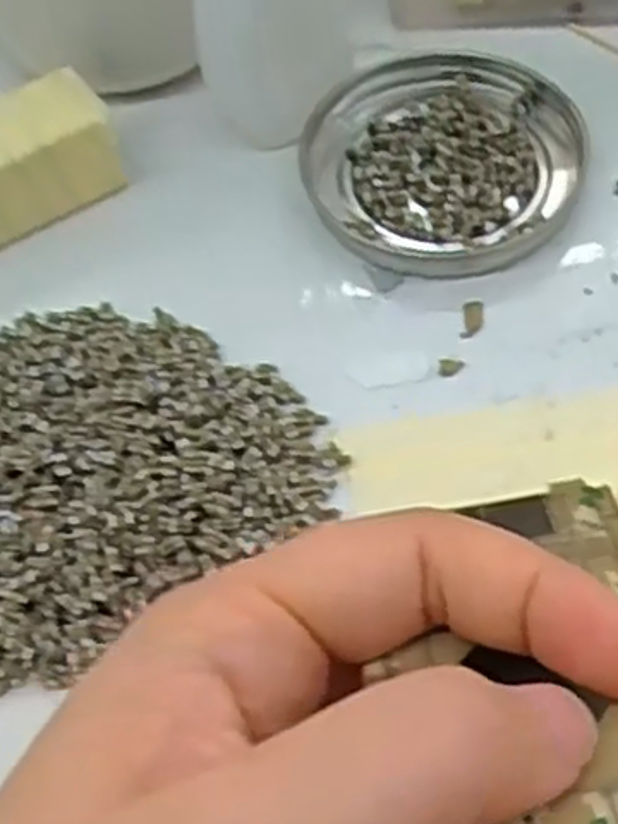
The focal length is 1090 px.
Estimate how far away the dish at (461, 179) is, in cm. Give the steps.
Edge pixels: (298, 164), (586, 164)
Actual span ≈ 8.2 cm
Span in pixels = 586 - 298 = 288 px
Depth = focal length * actual span / span in pixels = 1090 * 8.2 / 288 = 31.0 cm
